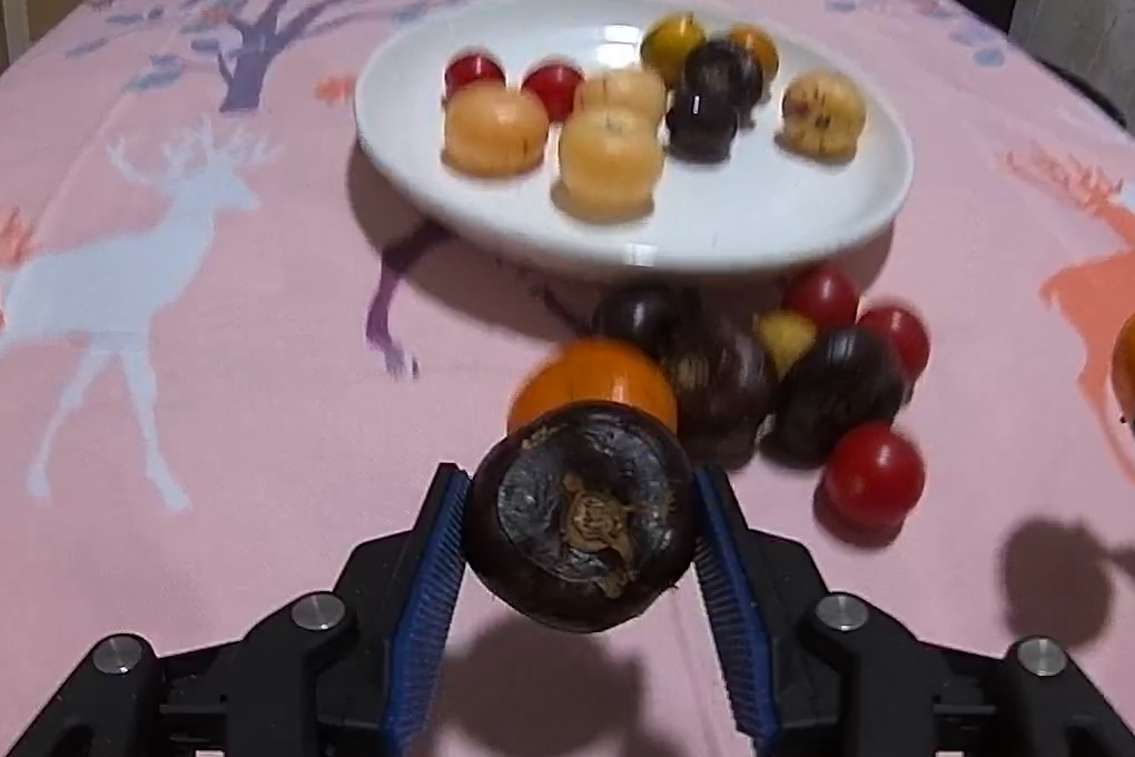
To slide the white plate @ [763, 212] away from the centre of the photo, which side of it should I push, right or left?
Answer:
left
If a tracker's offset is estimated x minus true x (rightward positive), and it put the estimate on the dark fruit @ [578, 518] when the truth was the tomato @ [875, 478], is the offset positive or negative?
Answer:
negative
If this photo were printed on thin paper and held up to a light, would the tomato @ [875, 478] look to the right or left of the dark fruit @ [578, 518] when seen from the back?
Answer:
left
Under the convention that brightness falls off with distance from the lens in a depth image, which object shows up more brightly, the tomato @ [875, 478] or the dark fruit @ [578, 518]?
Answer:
the dark fruit
